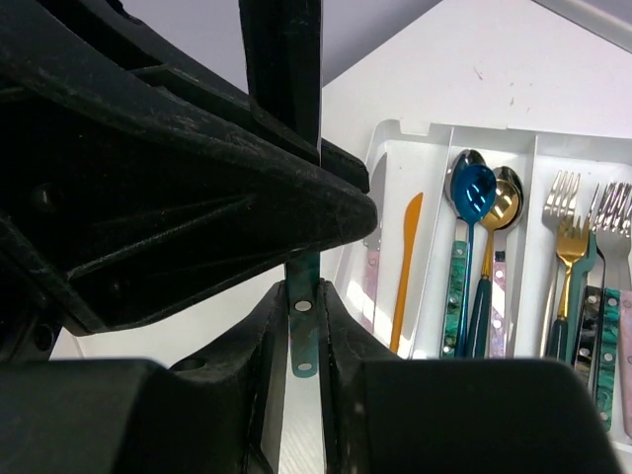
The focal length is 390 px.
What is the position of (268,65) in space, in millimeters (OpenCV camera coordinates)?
(-12, -43, 97)

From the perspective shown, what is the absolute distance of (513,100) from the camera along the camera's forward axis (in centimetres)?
43.9

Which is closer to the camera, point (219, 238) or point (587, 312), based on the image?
point (219, 238)

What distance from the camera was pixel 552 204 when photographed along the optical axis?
373 mm

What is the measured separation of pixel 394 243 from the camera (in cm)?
39.7

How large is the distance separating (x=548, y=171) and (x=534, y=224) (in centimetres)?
6.3

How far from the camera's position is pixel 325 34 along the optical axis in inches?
19.05

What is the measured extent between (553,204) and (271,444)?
380mm

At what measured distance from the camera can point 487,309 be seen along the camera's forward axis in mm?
346

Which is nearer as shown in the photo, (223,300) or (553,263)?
(553,263)

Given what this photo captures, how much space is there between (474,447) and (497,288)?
0.355 metres

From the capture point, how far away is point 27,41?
2.44 inches

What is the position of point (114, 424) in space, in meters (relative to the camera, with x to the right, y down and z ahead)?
(-0.016, 0.015, 0.031)

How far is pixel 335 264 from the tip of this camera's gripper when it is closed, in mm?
253

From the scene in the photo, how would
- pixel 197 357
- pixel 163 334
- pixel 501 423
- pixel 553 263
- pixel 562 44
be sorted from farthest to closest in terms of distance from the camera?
pixel 562 44 → pixel 163 334 → pixel 553 263 → pixel 197 357 → pixel 501 423

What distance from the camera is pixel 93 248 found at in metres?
0.092

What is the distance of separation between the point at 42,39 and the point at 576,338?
389 millimetres

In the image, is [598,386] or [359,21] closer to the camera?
[598,386]

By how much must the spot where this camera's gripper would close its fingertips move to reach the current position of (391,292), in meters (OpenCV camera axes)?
(0.076, 0.032, 0.230)

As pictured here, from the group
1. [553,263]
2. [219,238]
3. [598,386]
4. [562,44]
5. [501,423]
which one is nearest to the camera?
[501,423]

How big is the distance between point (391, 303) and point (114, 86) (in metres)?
0.334

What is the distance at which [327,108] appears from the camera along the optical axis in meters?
0.486

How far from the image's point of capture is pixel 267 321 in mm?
101

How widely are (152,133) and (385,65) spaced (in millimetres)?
480

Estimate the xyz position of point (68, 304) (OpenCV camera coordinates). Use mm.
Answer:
(-60, 16, 93)

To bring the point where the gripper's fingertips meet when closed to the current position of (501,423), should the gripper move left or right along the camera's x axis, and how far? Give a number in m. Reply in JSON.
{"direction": "right", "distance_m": 0.020}

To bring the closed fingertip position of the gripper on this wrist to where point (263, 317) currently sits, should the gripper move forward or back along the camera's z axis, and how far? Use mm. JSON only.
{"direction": "back", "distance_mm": 45}
